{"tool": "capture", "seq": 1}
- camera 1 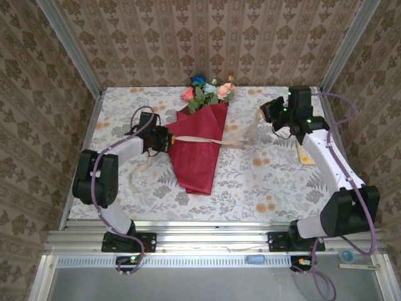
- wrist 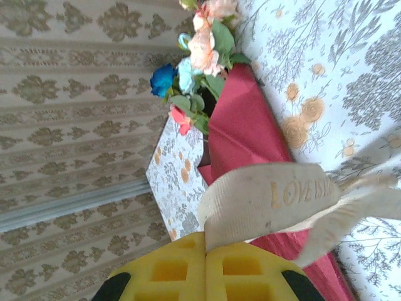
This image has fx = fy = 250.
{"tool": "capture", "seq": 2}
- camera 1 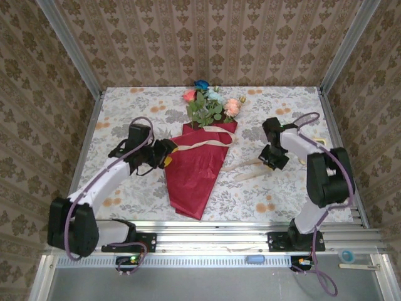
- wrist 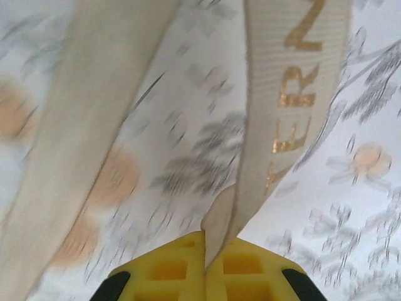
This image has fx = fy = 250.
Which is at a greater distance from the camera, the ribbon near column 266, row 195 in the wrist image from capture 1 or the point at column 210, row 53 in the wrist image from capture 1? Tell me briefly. My answer is the point at column 210, row 53 in the wrist image from capture 1.
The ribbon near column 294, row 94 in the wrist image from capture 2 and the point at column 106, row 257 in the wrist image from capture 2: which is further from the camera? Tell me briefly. The point at column 106, row 257 in the wrist image from capture 2, I'd say.
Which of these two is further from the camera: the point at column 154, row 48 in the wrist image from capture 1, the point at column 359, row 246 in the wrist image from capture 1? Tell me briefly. Looks like the point at column 154, row 48 in the wrist image from capture 1.
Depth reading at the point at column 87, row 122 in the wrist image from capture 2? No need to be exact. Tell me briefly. About 9 centimeters.
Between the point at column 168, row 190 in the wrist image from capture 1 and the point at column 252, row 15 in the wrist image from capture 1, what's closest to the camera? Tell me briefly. The point at column 252, row 15 in the wrist image from capture 1, it seems.
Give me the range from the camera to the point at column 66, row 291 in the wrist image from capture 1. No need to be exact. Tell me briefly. Depth: 70 centimeters.
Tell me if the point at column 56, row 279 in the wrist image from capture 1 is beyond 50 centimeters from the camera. Yes.
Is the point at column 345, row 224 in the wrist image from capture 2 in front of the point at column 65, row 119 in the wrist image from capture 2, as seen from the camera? No.
